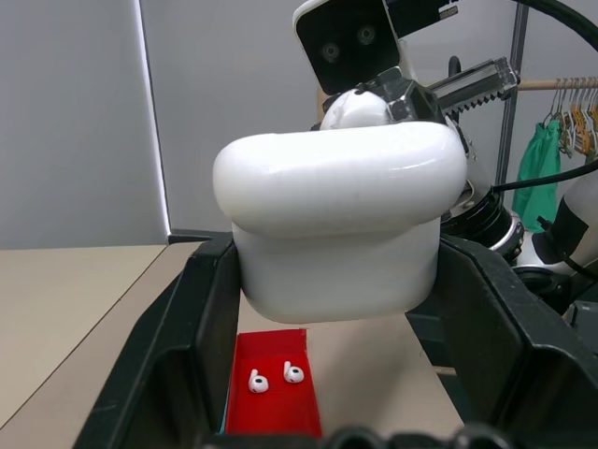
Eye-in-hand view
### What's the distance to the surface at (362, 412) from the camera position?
Approx. 29.4 centimeters.

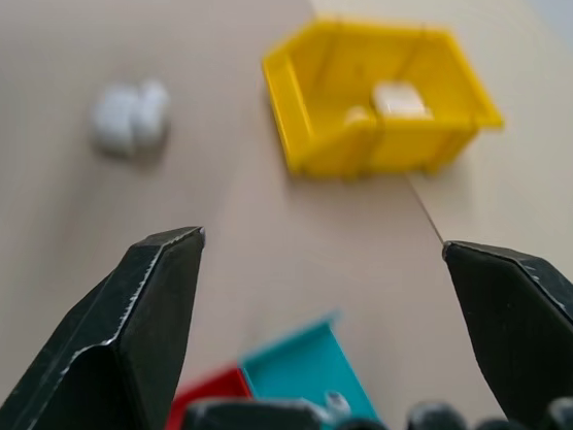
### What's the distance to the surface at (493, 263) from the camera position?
Approx. 7.8 centimeters.

